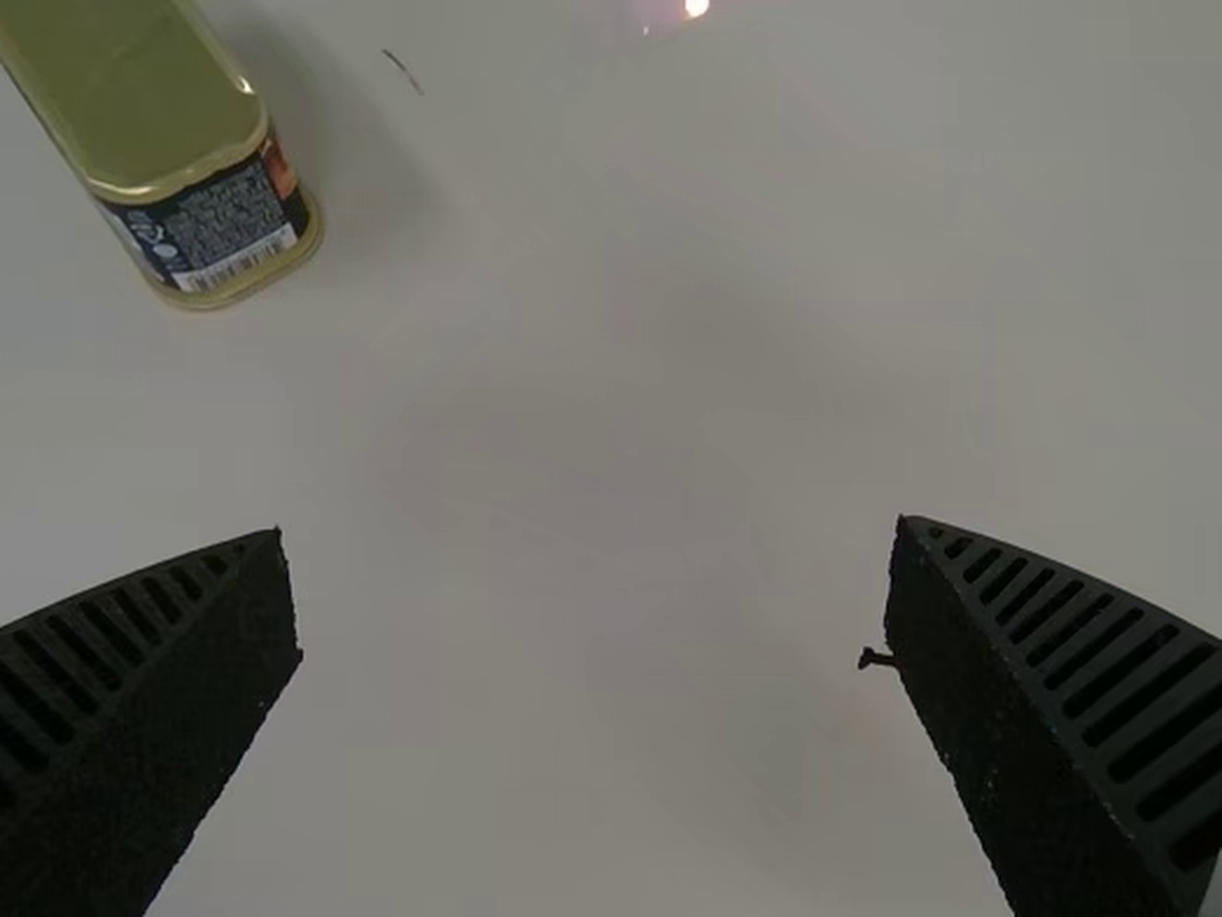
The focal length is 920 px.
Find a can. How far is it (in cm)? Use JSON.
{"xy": [129, 82], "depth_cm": 23.8}
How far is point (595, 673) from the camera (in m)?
0.25
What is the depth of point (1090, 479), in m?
0.28
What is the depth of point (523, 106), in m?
0.31
